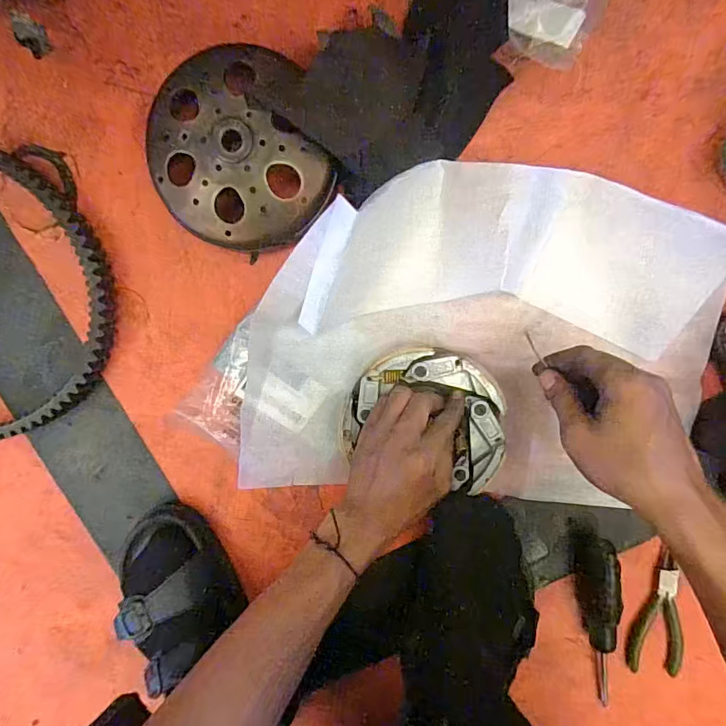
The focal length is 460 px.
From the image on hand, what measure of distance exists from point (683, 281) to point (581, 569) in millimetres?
272

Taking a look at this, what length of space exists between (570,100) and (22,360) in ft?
1.81

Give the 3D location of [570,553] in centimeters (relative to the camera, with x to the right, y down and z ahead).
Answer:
(19.6, 18.0, 43.3)

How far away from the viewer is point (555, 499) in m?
0.41

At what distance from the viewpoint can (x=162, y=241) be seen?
16.26 inches

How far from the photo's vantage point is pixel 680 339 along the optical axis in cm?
38.4

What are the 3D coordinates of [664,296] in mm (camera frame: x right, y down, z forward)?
(247, -54, 376)

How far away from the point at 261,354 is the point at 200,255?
11.0cm

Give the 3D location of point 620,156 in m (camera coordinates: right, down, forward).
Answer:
(0.219, -0.176, 0.390)

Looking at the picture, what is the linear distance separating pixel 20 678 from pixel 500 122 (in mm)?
750

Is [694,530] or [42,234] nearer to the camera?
[694,530]

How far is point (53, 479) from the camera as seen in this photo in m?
0.46

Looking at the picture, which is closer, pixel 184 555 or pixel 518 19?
pixel 518 19

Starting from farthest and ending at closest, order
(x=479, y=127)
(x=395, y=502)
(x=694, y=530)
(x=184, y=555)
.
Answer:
(x=184, y=555)
(x=479, y=127)
(x=395, y=502)
(x=694, y=530)

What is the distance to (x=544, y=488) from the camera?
40.9 cm

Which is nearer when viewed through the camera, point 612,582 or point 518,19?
point 518,19

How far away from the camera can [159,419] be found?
1.445 feet

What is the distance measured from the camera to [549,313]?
0.41 metres

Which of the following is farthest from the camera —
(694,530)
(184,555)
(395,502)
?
(184,555)

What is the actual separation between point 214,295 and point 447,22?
299 mm

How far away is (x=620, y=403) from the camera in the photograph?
288mm

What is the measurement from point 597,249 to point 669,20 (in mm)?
193

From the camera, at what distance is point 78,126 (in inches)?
16.18
